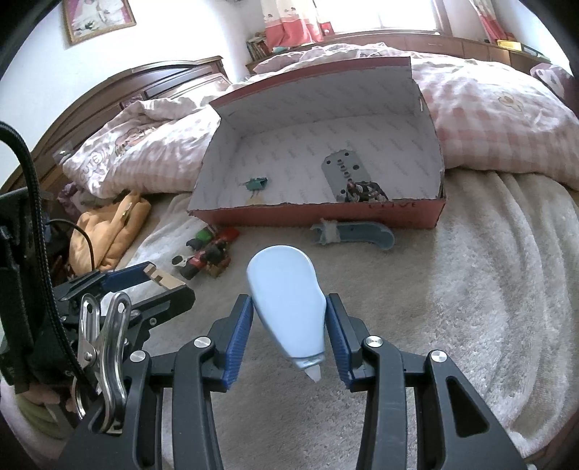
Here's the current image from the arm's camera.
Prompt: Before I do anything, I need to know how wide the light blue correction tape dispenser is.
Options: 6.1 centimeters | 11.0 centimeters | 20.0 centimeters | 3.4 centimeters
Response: 3.4 centimeters

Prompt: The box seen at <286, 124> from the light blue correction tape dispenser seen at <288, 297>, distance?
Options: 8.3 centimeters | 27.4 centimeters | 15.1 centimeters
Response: 27.4 centimeters

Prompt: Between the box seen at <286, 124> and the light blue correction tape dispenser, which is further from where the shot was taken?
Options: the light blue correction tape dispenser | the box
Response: the box

